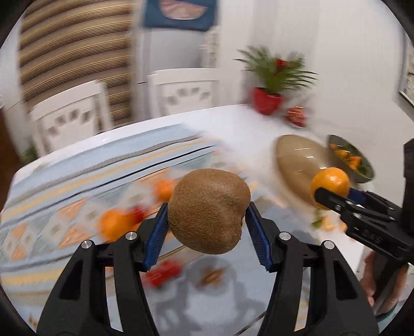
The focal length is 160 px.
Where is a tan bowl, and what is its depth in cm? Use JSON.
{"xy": [297, 165], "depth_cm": 41.0}
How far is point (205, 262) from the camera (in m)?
0.215
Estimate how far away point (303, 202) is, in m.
0.330
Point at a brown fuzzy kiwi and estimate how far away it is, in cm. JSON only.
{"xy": [208, 211], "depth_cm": 9.2}
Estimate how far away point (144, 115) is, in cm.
111.0
